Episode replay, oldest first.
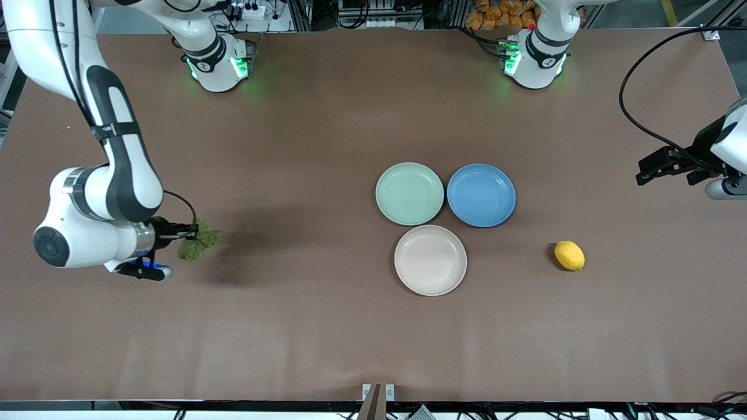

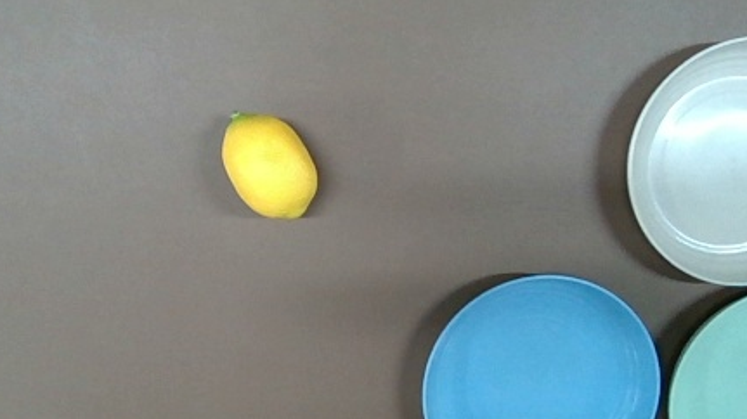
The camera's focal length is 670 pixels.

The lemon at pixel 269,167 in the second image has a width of 62 mm.
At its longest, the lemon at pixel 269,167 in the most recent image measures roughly 89 mm.
